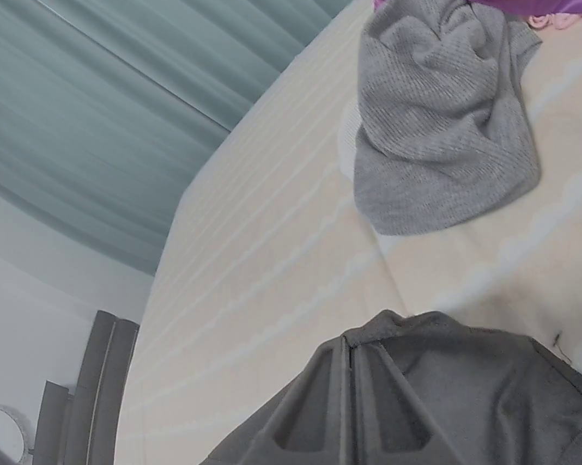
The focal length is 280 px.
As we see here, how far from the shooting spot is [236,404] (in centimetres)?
31.1

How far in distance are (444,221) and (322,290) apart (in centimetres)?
13.9

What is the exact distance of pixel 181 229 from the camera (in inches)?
41.19

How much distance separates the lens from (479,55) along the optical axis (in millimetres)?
134

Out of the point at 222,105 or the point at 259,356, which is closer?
the point at 259,356

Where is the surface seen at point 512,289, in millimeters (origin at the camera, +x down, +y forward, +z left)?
(38, 134, -128)

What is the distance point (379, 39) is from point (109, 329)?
8.313 feet

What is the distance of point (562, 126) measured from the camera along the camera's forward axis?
0.428 feet

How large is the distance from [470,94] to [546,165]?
73 mm

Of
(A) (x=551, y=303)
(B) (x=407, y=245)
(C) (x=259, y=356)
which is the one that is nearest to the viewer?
(A) (x=551, y=303)

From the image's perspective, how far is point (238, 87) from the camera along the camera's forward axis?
1.34m

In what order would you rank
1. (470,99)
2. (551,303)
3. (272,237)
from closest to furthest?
1. (551,303)
2. (470,99)
3. (272,237)

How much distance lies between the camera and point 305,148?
0.45m

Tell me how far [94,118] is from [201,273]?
5.037 feet

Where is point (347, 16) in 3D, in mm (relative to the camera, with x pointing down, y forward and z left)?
(-661, 705, -154)

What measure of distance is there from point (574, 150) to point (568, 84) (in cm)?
6.7

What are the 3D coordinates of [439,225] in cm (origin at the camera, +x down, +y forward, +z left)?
(-0.3, 18.3, -10.5)

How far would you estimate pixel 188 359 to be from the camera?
476 mm

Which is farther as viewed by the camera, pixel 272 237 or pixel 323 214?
pixel 272 237

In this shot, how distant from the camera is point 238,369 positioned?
0.34 m

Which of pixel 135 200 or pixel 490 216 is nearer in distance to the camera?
pixel 490 216

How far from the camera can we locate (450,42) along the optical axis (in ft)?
0.42

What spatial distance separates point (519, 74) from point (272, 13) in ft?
4.21
